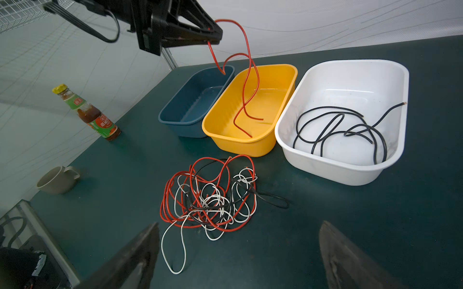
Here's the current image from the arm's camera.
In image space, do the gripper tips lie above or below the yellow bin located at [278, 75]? The gripper tips appear below the yellow bin located at [278, 75] in the photo.
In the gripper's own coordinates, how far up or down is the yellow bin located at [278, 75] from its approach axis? For the arm to point straight at the yellow bin located at [278, 75], its up/down shift in the gripper's own frame is 4.0 cm up.
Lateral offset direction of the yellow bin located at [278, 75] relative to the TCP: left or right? Hmm, right.
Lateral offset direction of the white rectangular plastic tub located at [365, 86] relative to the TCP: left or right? Hmm, right.
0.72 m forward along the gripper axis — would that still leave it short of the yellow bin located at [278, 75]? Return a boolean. false
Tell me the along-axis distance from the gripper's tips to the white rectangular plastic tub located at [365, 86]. Still 29.6 cm.
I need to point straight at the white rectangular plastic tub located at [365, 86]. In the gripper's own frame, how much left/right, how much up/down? Go 27.4 cm to the right and 3.0 cm up.
